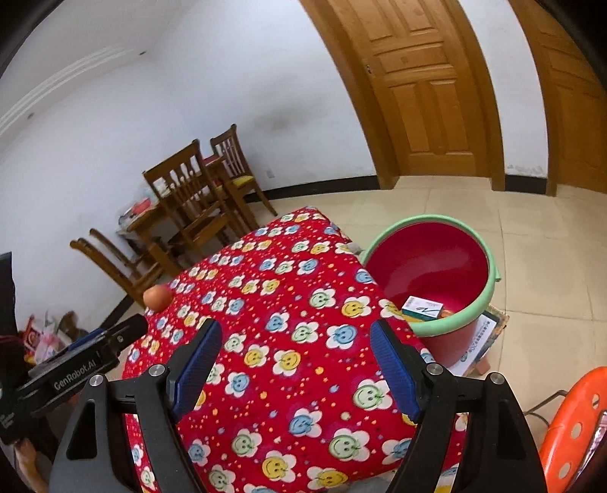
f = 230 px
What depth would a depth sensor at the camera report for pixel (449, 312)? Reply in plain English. From the lens, pixel (449, 312) is about 0.458 metres away.
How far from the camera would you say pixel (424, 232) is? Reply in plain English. From the viewpoint of this photo, pixel (424, 232) is 0.411 metres away.
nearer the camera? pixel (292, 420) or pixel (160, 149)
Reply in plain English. Out of pixel (292, 420) and pixel (160, 149), closest to the camera is pixel (292, 420).
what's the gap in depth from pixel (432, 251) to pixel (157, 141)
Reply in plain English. The offset in depth of pixel (157, 141) relative to pixel (432, 251) is 1.682 metres.
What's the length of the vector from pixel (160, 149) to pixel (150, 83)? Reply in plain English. Straight-line distance, pixel (160, 149) to pixel (150, 83): 0.962 metres.
